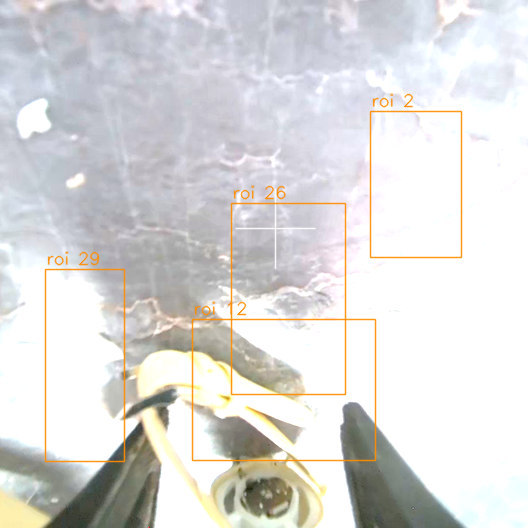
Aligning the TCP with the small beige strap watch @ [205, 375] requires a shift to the left.
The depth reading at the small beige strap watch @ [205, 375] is 8cm.
